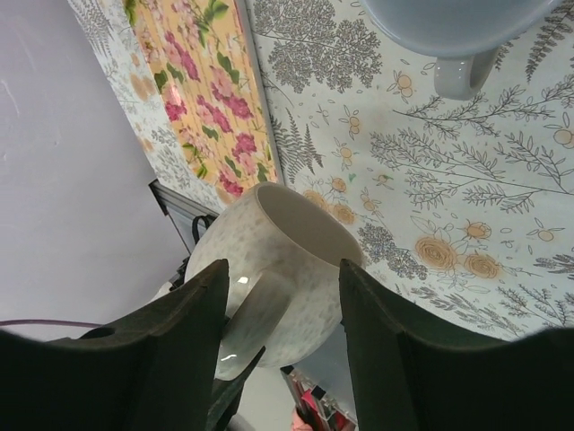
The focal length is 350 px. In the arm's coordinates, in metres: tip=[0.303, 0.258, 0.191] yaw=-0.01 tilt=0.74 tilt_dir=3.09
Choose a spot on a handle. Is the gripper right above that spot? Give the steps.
Handle: at (461, 76)
Spot straight below the gripper: (284, 264)
Offset right in the picture ≈ 0.016 m
Offset up in the picture ≈ 0.055 m
Picture right, in the arm's axes = (cos(yaw), sin(yaw)) = (cos(-0.01), sin(-0.01)) = (1.000, -0.010)
Picture up, in the arm's axes = (-sin(yaw), cos(yaw)) = (0.010, 1.000)
Move = offset right × picture right + offset up × picture up = 0.016 × (1.000, -0.010) + 0.055 × (0.010, 1.000) = (0.017, 0.055) m
New position = tip + move = (0.303, 0.258) + (0.017, 0.055) = (0.320, 0.313) m
Distance to move = √(0.017² + 0.055²) = 0.058 m
Lined up (within 0.02 m)? 0.058 ≥ 0.02, so no
